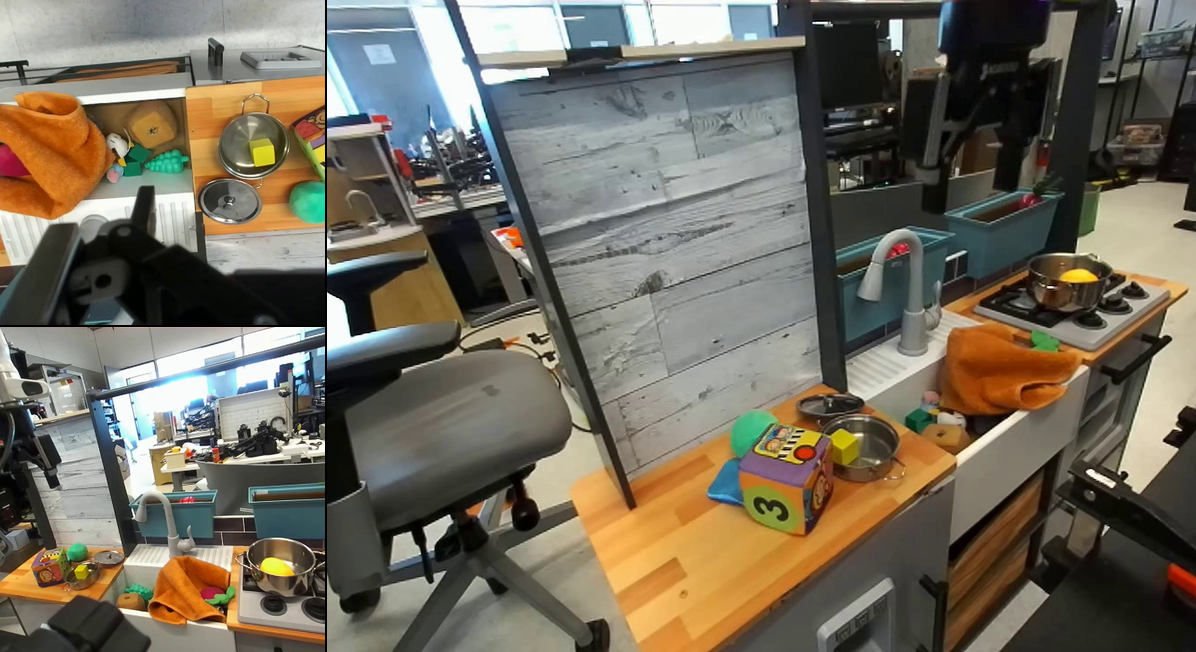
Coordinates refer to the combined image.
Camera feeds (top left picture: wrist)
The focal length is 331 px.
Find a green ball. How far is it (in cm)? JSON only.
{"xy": [313, 201], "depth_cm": 46.7}
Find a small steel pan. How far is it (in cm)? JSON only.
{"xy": [238, 136], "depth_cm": 48.3}
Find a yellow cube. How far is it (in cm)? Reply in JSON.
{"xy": [262, 152], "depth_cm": 46.8}
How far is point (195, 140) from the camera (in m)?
0.489
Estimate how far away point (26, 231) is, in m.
0.549
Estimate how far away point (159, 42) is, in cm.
102.2
